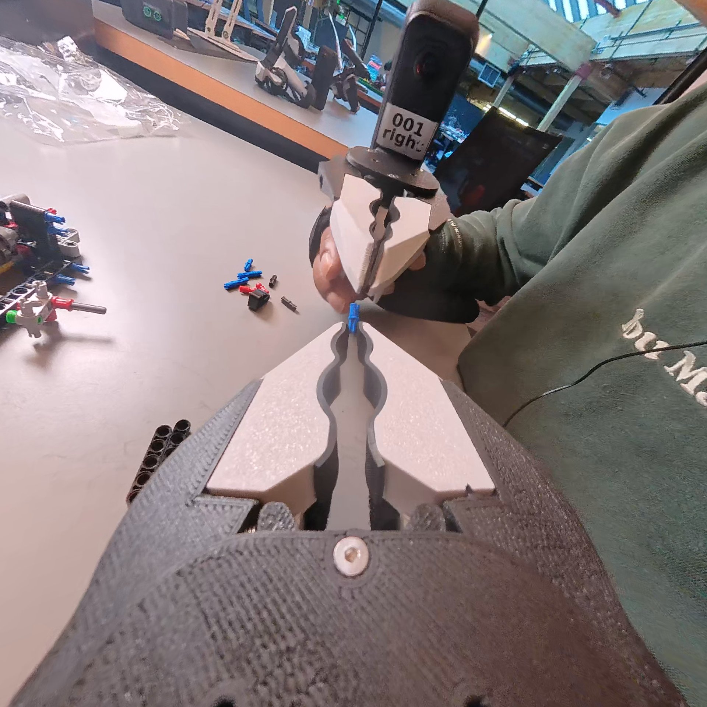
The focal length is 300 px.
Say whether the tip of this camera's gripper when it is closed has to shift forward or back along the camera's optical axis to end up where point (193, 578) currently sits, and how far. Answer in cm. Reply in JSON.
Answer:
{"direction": "back", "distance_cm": 10.5}

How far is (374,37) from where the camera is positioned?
15.198 feet

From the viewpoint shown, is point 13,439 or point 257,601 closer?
point 257,601

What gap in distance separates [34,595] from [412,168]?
30.5 cm

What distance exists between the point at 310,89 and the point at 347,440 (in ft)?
2.58

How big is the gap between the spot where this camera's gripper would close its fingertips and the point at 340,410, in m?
0.09

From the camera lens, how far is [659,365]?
0.581ft

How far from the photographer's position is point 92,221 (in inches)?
9.77

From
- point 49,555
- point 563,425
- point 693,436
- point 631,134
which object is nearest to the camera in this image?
point 49,555

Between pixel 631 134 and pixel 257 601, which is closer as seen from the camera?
pixel 257 601

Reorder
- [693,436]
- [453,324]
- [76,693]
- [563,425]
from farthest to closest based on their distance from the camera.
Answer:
[453,324] → [563,425] → [693,436] → [76,693]

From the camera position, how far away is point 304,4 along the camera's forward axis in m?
4.31

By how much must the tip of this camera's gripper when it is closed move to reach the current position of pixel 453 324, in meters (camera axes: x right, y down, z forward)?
(0.129, -0.023, 0.230)

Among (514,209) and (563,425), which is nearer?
(563,425)

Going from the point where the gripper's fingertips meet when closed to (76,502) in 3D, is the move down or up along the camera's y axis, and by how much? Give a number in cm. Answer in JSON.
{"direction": "down", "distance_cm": 7.8}

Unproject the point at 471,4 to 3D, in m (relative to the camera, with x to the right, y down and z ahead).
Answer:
(1.577, -4.644, 3.952)

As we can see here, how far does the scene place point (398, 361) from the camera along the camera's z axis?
0.11 metres

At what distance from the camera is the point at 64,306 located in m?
0.17

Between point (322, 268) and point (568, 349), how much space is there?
0.646 feet

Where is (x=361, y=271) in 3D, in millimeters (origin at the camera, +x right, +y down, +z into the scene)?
(4, -40, 145)

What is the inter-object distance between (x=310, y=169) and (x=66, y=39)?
366 mm

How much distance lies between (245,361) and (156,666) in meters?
0.18

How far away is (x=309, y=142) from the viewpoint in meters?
0.56

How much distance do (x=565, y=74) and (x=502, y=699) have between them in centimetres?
744.5

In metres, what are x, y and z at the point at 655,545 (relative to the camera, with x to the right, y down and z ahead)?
(0.154, 0.098, 0.151)

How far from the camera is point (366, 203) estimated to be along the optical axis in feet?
0.58

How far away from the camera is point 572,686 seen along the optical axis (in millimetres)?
38
